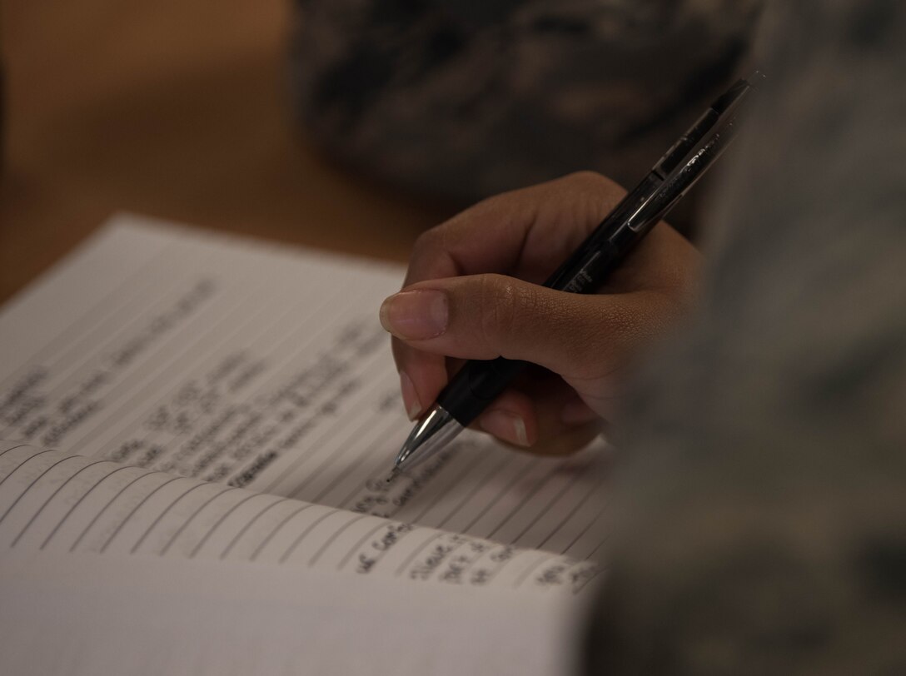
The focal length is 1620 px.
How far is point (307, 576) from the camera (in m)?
0.341
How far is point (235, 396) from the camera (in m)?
0.456
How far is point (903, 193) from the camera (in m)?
0.235
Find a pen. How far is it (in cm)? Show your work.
Pixel: (586, 267)
Endpoints: (396, 471), (763, 77)
Size in the image = √((763 − 396)² + (471 − 77)²) = 538 px
Actual size ≈ 13.2 cm
Depth = focal length × actual size / size in the image = 1620 × 13.2 / 538 = 39.7 cm
